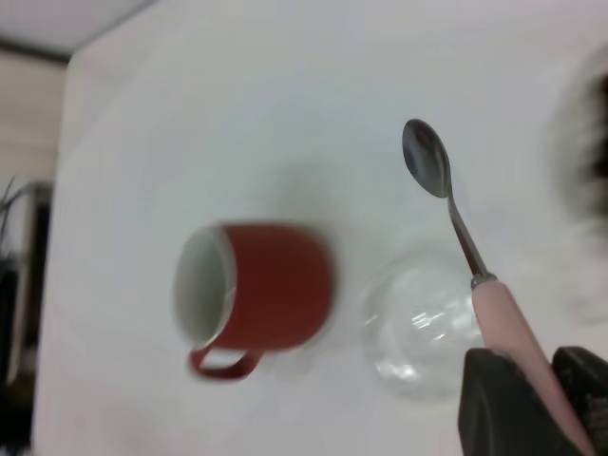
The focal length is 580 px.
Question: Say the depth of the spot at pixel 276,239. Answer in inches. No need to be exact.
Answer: Roughly 15 inches

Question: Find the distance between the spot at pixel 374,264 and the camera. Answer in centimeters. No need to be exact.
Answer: Roughly 38 centimeters

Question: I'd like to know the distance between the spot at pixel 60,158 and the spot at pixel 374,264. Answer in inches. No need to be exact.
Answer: Roughly 26 inches

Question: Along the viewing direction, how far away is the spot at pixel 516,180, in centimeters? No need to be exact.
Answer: Roughly 31 centimeters

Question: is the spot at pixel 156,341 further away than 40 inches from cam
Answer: No

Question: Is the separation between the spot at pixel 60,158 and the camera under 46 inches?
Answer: Yes

